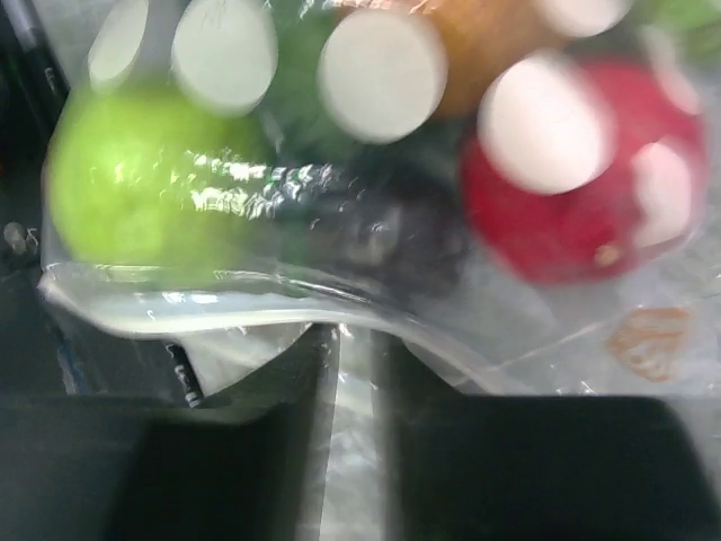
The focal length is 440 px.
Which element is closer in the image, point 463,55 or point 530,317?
point 463,55

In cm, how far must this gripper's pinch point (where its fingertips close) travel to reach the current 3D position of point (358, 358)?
6.4

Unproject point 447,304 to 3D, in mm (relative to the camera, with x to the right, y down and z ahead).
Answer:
(35, 16, 198)

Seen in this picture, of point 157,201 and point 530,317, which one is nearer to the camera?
point 157,201

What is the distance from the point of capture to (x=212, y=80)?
0.369 feet

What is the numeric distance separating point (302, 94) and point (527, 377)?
0.15 meters

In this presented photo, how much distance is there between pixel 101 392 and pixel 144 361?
3.3cm

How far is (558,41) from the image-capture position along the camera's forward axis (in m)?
0.10

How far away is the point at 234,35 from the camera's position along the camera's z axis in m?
0.11

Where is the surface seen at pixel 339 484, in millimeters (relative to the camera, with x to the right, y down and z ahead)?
(-14, 104, 213)

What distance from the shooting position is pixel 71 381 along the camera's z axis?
0.24 metres

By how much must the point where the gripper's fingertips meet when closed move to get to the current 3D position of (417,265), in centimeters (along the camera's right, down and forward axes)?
(2.6, -2.0, 4.0)

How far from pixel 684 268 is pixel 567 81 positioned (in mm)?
121

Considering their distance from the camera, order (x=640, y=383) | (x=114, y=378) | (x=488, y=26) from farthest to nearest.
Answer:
(x=114, y=378) → (x=640, y=383) → (x=488, y=26)

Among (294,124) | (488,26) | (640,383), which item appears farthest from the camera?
(640,383)

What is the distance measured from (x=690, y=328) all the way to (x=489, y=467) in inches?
7.39

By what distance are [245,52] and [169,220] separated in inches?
1.94

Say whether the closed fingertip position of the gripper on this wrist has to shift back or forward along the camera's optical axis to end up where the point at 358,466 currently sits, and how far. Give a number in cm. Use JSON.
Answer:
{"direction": "forward", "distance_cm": 6.1}

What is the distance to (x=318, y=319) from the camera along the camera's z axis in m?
0.14

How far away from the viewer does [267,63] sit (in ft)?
0.36

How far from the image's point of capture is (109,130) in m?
0.12

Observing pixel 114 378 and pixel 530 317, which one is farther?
pixel 114 378

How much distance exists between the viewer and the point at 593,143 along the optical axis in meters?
0.10

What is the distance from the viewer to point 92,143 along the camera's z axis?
0.383 feet

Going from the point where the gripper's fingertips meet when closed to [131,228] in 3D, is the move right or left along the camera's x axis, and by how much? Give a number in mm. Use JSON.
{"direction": "left", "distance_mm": 60}

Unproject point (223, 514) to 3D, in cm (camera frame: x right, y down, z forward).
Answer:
(-1.6, 2.6, 4.7)
